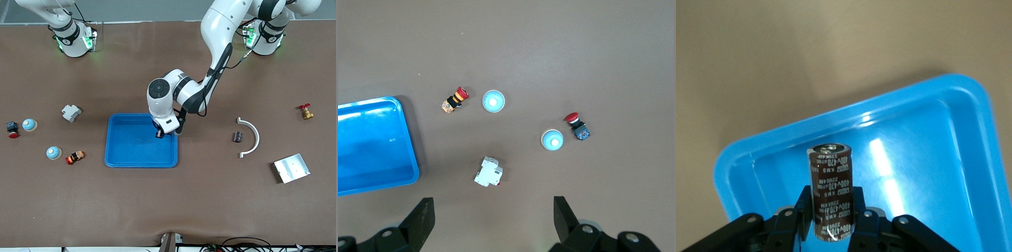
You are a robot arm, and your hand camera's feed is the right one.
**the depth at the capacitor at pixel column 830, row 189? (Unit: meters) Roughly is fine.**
The depth is 0.13 meters.

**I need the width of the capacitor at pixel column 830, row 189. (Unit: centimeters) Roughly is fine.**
Maybe 3 centimeters.

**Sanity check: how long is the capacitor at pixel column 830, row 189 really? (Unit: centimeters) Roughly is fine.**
close to 6 centimeters

